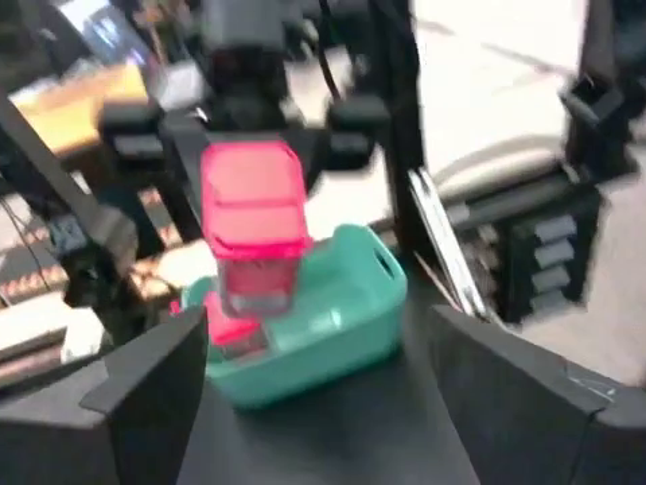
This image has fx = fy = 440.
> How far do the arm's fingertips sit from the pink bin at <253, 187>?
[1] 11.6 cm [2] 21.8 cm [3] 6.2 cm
1
